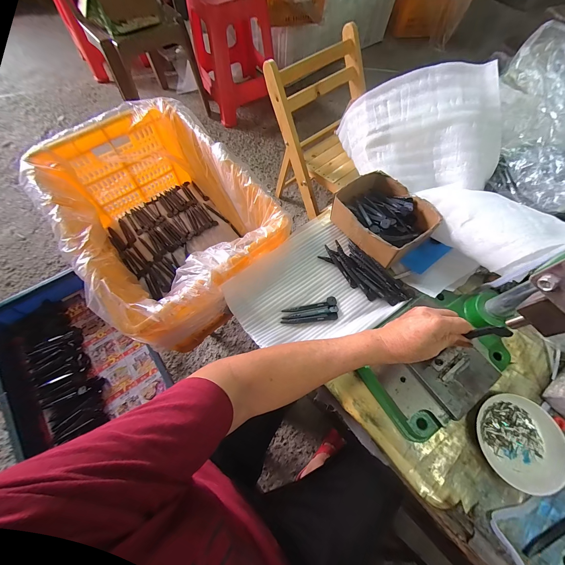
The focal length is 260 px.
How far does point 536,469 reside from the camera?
0.357 meters

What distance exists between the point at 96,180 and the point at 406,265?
0.763 meters

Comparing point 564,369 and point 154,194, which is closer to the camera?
point 564,369

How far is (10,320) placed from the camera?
65.8 centimetres

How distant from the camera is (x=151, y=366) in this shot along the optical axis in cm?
62.5

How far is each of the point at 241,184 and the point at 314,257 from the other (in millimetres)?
219

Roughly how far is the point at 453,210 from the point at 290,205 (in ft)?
2.846

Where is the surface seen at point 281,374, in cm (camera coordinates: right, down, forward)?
(-0.1, 10.5, 29.3)

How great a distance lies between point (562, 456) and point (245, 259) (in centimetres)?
54.8

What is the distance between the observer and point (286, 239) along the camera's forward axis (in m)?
0.501

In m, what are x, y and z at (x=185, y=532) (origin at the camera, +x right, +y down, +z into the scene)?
(-0.078, 0.202, 0.209)

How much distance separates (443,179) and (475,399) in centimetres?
38.9

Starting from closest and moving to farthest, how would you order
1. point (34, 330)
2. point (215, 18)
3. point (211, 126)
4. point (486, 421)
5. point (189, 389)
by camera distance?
point (189, 389)
point (486, 421)
point (34, 330)
point (215, 18)
point (211, 126)

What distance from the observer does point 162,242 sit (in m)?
0.720

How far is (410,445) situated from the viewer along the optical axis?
0.372 metres

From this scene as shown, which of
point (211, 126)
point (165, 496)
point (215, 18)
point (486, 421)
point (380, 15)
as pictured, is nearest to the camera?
point (165, 496)

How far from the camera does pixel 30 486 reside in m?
0.138

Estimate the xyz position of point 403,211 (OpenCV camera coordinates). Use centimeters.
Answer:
(22.5, -13.1, 48.0)

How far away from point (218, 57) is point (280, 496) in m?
1.611

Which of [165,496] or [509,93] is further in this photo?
[509,93]

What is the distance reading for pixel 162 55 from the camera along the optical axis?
1457mm

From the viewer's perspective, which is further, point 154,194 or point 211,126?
point 211,126

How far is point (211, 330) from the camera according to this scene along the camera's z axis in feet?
2.174
